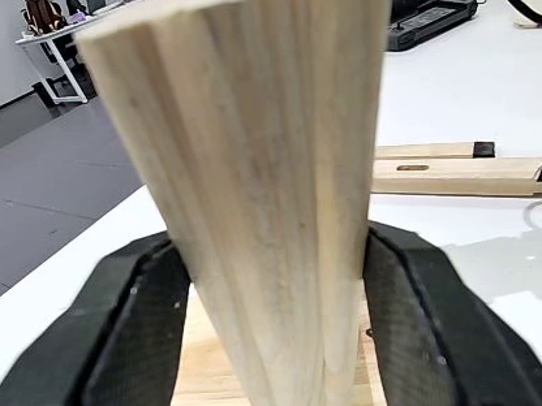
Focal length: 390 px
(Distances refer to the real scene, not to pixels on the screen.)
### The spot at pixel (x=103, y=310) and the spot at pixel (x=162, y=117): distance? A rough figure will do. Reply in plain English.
Roughly 3 centimetres in a straight line.

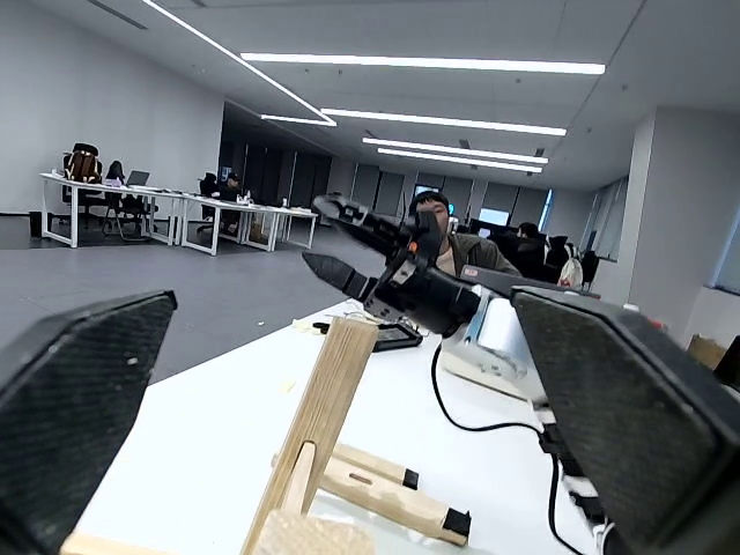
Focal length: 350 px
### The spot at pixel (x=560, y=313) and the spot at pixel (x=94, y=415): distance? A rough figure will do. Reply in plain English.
Roughly 9 centimetres in a straight line.

